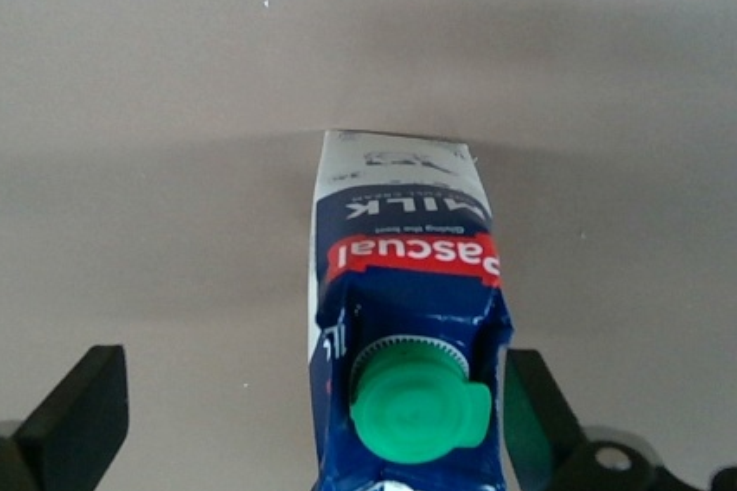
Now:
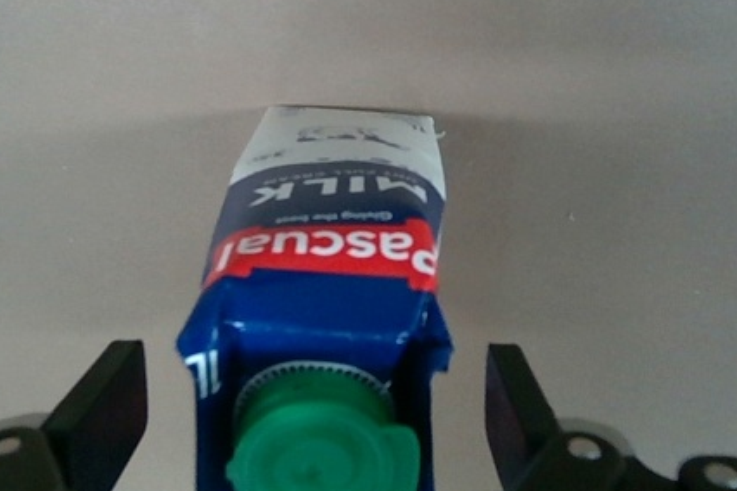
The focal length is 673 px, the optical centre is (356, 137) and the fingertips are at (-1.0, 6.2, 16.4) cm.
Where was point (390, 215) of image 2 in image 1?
[462, 229]
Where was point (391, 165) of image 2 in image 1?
[451, 188]
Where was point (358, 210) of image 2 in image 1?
[438, 224]
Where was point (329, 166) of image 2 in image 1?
[403, 188]
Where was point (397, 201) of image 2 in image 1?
[465, 218]
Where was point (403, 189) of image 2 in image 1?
[467, 209]
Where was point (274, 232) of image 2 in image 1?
[377, 239]
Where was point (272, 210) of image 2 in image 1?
[368, 222]
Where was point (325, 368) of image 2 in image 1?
[421, 340]
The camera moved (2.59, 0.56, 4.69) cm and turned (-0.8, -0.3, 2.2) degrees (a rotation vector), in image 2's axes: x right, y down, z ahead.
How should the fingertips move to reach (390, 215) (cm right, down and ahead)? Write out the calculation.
Match in image 1: (462, 229)
Lens distortion: small
Corrected for the turn = (462, 229) rotated by (0.8, 0.3, -2.2) degrees = (469, 215)
Parallax in x = 469 - 390 = 79 px
Pixels from centre = 469 - 356 = 113 px
Depth = (focal length * move right - pixels from centre * move ahead) / parallax = (673 * 2.59 - 113 * 4.69) / 79 = (1743.07 - 529.97) / 79 = 1213.1 / 79 = 15.4 cm
Right of the camera = (x - centre x) * depth / focal length = (390 - 356) * 15.4 / 673 = 0.8 cm
Down from the camera = (y - centre y) * depth / focal length = (215 - 137) * 15.4 / 673 = 1.8 cm
From the fingertips = (right, down, depth) - fingertips = (0.8, 1.8, 15.4) - (-1.0, 6.2, 16.4) = (1.8, -4.4, -1.0) cm
Would the fingertips close on that exact spot? no
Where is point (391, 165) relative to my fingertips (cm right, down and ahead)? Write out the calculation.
Match in image 1: (451, 188)
Lens distortion: small
Corrected for the turn = (451, 188) rotated by (0.8, 0.3, -2.2) degrees = (456, 175)
Parallax in x = 456 - 391 = 65 px
Pixels from centre = 456 - 356 = 100 px
Depth = (focal length * move right - pixels from centre * move ahead) / parallax = (673 * 2.59 - 100 * 4.69) / 65 = (1743.07 - 469) / 65 = 1274.07 / 65 = 19.6 cm
Right of the camera = (x - centre x) * depth / focal length = (391 - 356) * 19.6 / 673 = 1.0 cm
Down from the camera = (y - centre y) * depth / focal length = (165 - 137) * 19.6 / 673 = 0.8 cm
From the fingertips = (right, down, depth) - fingertips = (1.0, 0.8, 19.6) - (-1.0, 6.2, 16.4) = (2.0, -5.4, 3.2) cm
Would the fingertips close on that exact spot? no
